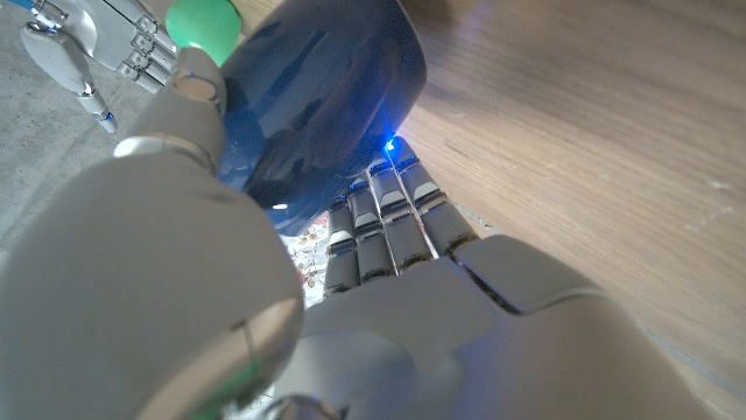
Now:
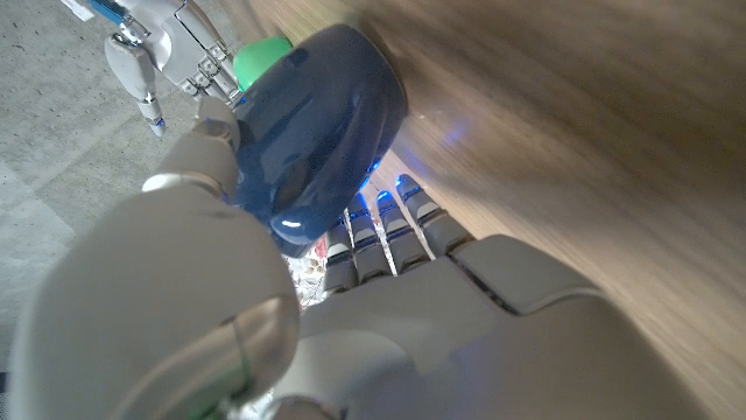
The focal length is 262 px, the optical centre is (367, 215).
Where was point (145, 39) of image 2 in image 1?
[63, 22]
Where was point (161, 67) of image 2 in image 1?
[91, 52]
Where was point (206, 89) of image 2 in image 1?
[147, 69]
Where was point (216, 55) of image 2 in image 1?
[146, 28]
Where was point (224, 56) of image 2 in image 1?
[155, 28]
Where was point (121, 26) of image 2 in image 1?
[33, 11]
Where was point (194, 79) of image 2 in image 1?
[130, 61]
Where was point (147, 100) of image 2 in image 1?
[87, 93]
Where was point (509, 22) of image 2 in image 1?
out of view
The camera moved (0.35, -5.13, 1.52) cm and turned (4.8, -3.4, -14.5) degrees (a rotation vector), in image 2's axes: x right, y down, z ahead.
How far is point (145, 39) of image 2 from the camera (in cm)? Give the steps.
Same point in image 1: (63, 22)
Lens distortion: small, but non-square pixels can throw off triangulation
Depth by eye ≈ 30.9 cm
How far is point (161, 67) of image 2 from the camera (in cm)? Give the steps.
Same point in image 1: (91, 52)
Lens distortion: small, but non-square pixels can throw off triangulation
Depth by eye ≈ 33.6 cm
